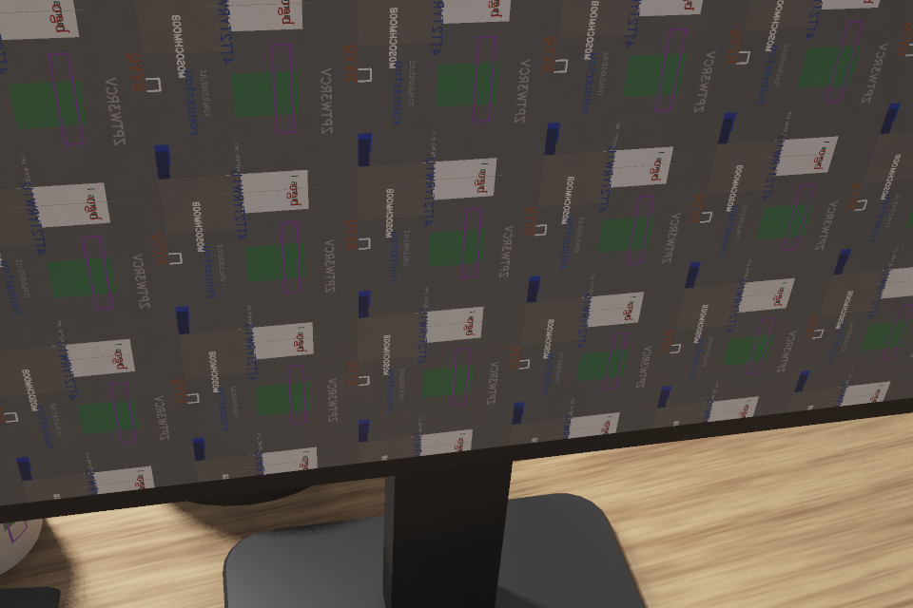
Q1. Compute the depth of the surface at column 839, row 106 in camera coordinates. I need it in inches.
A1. 16in

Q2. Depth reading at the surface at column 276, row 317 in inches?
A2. 16in

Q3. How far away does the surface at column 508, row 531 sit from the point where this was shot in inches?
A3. 24in

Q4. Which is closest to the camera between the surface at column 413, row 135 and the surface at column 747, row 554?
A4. the surface at column 413, row 135

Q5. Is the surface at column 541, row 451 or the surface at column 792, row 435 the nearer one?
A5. the surface at column 541, row 451

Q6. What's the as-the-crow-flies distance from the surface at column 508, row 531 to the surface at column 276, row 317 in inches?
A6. 10in

